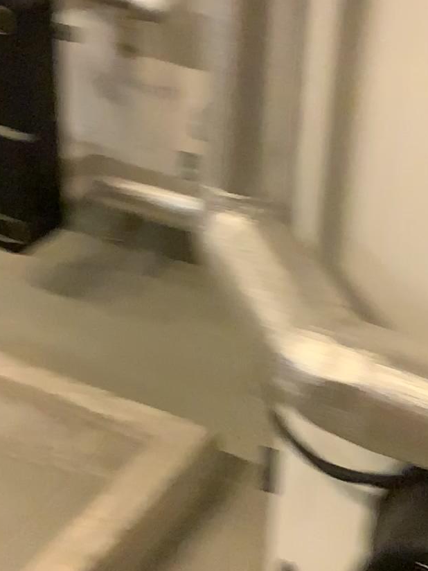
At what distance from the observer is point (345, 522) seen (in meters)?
1.60

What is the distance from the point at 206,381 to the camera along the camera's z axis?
2.42 metres

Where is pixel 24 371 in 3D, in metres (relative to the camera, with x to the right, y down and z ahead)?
(-0.38, 0.17, 2.23)

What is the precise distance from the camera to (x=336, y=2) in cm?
114

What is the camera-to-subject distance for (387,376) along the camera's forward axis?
3.37ft

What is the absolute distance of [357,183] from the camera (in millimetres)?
1189

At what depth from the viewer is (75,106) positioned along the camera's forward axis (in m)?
2.72

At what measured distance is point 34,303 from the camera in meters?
2.67

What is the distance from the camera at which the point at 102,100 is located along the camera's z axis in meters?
2.69

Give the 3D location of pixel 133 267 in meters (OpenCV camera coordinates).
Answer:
(-0.21, -0.05, 2.89)

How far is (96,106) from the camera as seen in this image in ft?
8.86

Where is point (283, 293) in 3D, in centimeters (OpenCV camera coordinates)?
(7, 1, 115)
